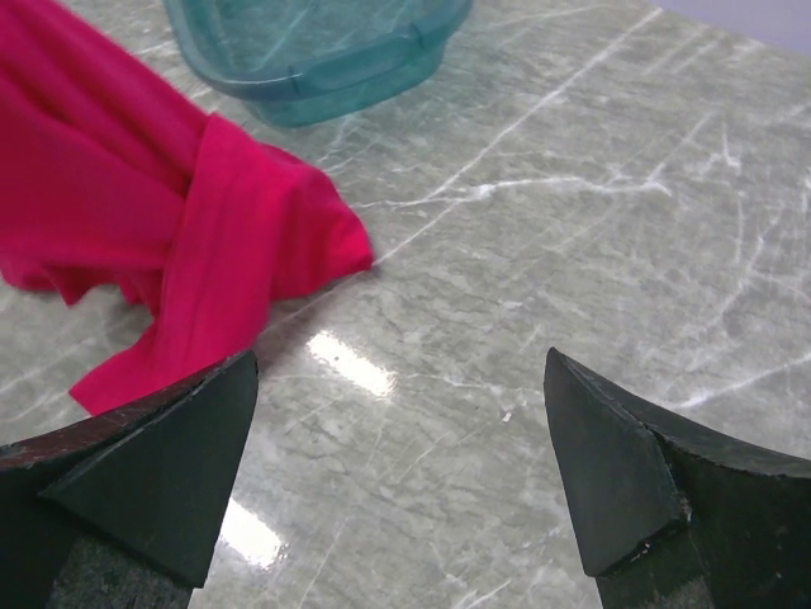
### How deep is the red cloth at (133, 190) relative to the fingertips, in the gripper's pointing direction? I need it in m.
0.193

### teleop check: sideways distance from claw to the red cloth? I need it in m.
0.190 left

